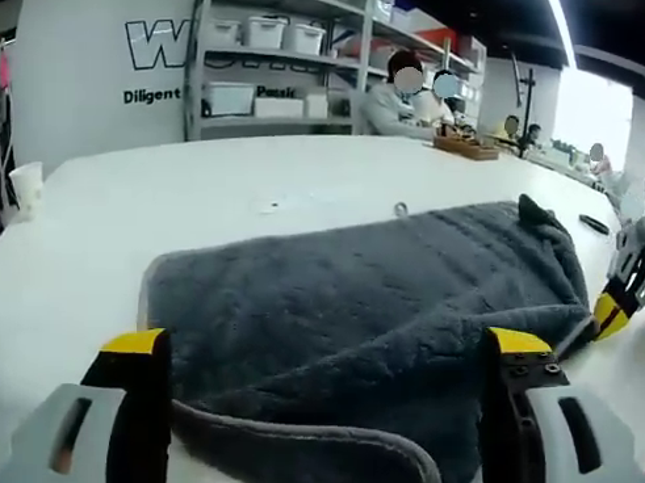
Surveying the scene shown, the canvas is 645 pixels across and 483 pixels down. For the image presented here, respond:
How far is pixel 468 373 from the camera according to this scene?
159mm

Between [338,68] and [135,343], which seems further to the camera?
[338,68]

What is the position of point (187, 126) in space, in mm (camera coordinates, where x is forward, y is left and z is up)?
(2086, 1197, 983)

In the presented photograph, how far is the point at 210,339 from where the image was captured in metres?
0.178

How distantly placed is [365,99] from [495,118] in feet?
15.536

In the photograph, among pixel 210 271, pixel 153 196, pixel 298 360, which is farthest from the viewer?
pixel 153 196

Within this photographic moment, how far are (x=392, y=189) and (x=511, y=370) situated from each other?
1.622ft

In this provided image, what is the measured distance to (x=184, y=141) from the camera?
217.4 cm

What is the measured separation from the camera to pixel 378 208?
1.453 feet

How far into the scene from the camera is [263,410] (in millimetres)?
133

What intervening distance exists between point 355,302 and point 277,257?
0.306 feet

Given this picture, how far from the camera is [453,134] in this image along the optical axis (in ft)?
4.011

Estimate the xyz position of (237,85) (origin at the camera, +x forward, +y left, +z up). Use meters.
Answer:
(1.904, 0.692, 1.232)

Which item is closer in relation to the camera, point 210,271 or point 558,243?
point 210,271

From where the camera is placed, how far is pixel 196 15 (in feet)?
5.245

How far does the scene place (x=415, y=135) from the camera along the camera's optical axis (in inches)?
56.45

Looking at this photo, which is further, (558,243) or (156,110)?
(156,110)

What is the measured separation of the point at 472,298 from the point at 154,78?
2.598 m

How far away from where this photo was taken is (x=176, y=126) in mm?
2071

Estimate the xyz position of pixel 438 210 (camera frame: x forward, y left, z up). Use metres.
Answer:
(0.443, -0.196, 0.049)

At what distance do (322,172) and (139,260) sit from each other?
1.412ft

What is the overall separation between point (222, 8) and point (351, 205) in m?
2.513

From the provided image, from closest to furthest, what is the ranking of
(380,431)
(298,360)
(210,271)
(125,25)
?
(380,431), (298,360), (210,271), (125,25)
